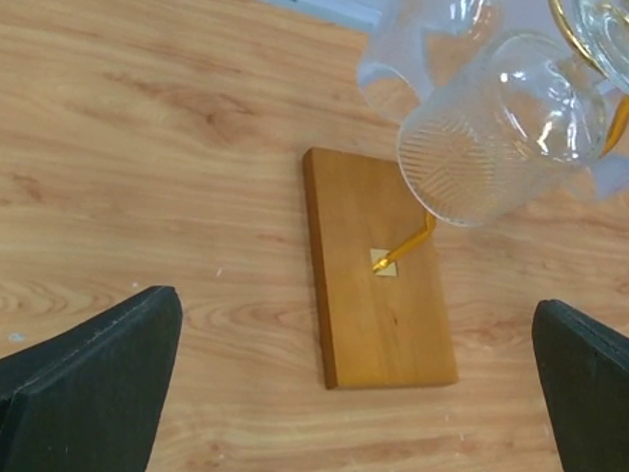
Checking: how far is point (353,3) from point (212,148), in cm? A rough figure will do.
Roughly 27 cm.
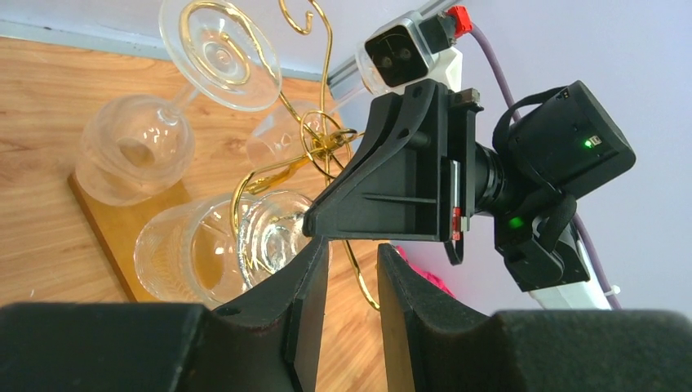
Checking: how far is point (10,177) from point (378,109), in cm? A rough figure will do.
Roughly 40 cm.
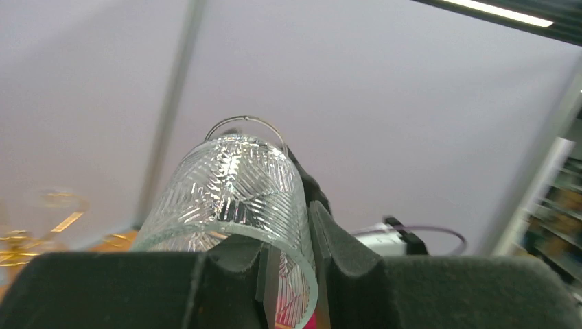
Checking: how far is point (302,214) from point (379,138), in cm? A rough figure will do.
Roughly 74 cm.
